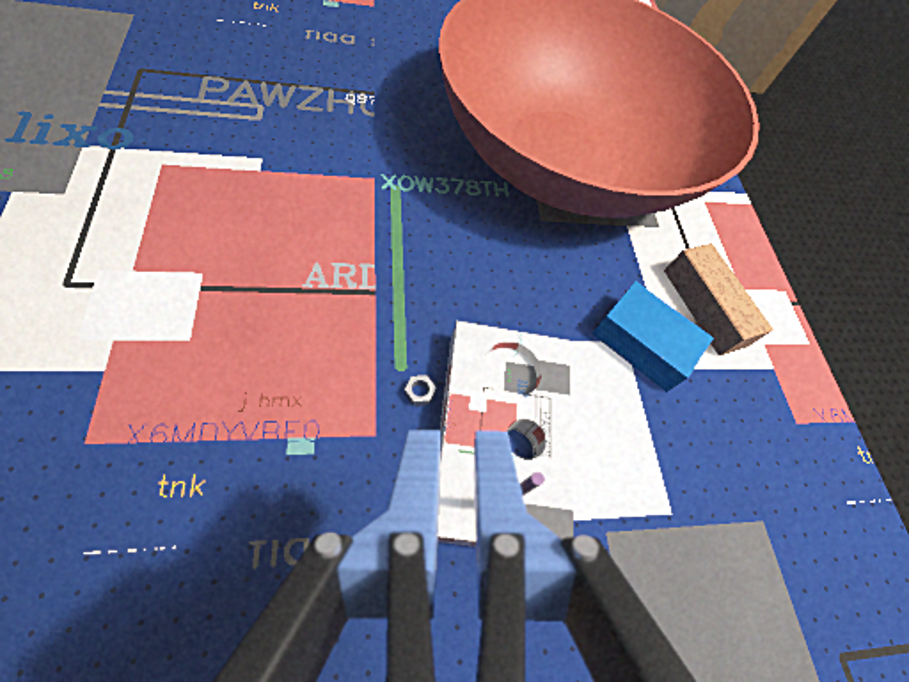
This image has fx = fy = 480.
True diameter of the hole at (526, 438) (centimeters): 2 cm
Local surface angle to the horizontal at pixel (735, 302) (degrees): 0°
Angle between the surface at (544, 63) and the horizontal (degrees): 44°
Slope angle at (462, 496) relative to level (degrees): 0°
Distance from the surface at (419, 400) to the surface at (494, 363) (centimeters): 4 cm
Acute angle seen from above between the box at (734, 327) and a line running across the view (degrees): 69°
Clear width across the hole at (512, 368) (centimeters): 3 cm
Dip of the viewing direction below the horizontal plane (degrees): 61°
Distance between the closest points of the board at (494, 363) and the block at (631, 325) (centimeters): 3 cm
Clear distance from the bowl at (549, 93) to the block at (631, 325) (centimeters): 4 cm
